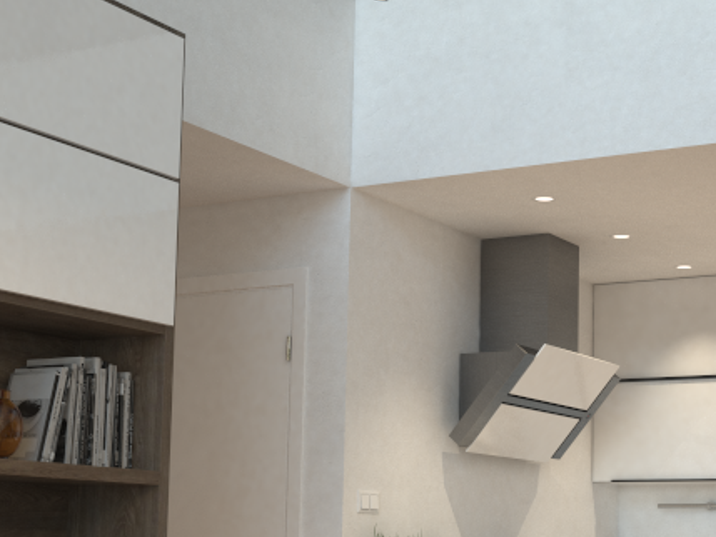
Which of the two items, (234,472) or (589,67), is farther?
(234,472)

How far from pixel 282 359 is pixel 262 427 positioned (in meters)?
0.26

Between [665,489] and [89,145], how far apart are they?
4.10m

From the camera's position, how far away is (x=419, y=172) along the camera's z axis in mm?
5180

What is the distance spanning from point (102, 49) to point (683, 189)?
2247 mm

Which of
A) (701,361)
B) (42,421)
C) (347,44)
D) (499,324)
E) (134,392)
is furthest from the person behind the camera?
(701,361)

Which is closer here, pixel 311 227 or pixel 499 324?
pixel 311 227

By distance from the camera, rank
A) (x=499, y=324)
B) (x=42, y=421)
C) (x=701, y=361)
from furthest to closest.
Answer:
(x=701, y=361)
(x=499, y=324)
(x=42, y=421)

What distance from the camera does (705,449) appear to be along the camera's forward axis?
6574mm

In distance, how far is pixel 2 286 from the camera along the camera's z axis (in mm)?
3459

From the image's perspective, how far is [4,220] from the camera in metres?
3.48

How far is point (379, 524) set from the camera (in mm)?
5303

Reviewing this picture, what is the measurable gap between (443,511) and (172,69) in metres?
2.35

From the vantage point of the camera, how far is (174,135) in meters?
4.01

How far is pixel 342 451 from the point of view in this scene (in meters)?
5.16

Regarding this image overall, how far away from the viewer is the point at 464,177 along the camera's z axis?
16.8 feet

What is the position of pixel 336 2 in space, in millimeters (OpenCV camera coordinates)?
(-70, -932, 5353)

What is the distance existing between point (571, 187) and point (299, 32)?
1.07 m

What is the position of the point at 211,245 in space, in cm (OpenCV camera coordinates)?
(-54, -8, 564)

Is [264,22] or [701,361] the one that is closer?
[264,22]

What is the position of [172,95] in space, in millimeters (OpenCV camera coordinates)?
(-482, -450, 4020)

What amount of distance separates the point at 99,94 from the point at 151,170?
26 cm

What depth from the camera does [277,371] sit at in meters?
5.37
